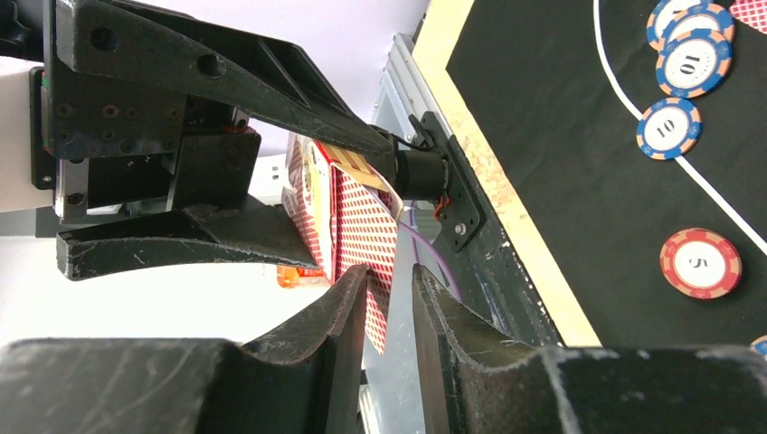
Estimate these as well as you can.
The lateral move that lines the hand up with the blue chip at (694, 63) is 0.187 m right.
Relative to my fingers, the red chip at (701, 267) is on my right.
Measured along the approach axis, the fingertips are short of the red chip at (701, 267) by 0.054 m.
From the viewpoint of this photo, the blue chip at (694, 63) is 0.236 m away.
